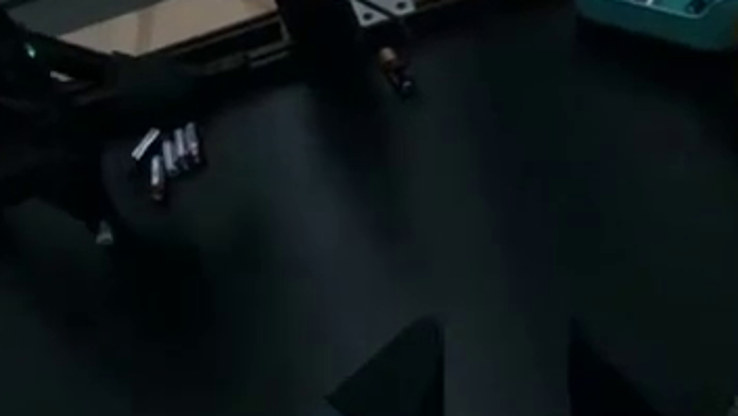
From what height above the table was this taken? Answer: Roughly 36.4 cm
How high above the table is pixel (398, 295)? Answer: Roughly 0.0 cm
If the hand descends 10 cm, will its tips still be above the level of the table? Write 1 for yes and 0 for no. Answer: 1
